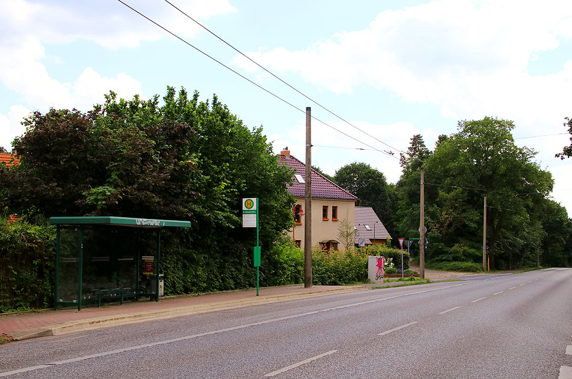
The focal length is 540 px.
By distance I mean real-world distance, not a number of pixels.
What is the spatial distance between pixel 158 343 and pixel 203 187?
9370 mm

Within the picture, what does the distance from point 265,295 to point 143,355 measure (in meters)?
10.9

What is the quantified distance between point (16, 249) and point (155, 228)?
437 cm

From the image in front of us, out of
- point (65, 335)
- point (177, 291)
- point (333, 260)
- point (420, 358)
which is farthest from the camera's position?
point (333, 260)

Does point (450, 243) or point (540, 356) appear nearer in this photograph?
point (540, 356)

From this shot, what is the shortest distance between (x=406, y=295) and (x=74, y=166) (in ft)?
43.5

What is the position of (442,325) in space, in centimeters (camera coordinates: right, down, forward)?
(347, 303, 1190)

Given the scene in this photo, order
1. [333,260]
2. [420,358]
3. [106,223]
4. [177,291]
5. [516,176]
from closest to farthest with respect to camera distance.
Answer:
[420,358] → [106,223] → [177,291] → [333,260] → [516,176]

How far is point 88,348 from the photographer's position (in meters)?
8.66

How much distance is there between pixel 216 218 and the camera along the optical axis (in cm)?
1869

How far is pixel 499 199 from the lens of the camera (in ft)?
192

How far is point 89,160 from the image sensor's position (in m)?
15.7

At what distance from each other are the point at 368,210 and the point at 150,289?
54878 millimetres

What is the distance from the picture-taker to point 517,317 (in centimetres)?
1380

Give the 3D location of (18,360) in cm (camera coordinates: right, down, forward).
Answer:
(-381, 244, 765)

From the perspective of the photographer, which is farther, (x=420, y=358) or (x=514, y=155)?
(x=514, y=155)

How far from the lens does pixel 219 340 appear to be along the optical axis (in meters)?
9.48

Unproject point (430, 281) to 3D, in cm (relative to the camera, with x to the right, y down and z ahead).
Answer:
(936, 600, 3481)

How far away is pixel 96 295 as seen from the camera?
14297 millimetres

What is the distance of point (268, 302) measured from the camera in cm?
1766

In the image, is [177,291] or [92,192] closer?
[92,192]

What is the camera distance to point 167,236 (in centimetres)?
1762

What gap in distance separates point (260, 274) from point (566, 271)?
5046 centimetres
